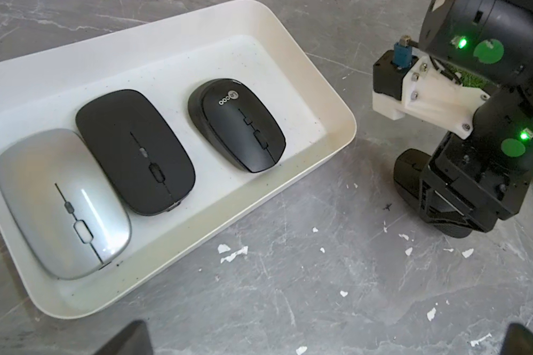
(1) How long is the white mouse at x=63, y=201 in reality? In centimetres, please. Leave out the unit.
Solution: 10.7
